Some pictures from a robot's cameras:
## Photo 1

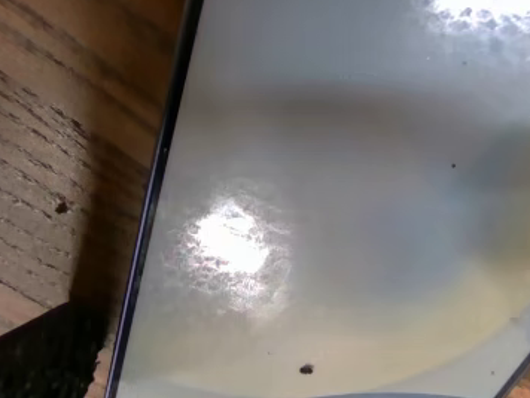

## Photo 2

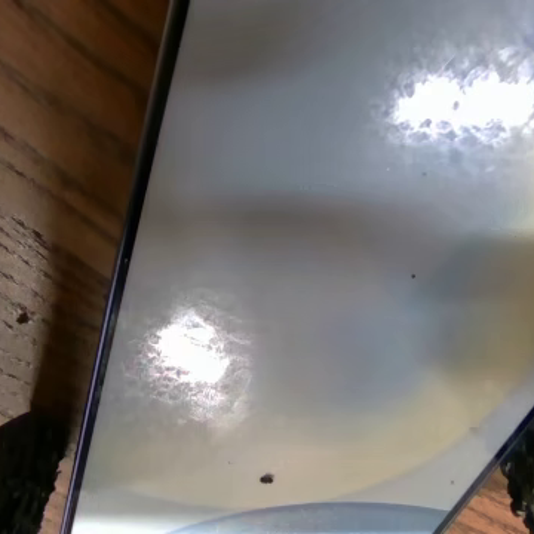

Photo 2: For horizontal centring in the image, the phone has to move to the left.
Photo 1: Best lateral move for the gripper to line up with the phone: right.
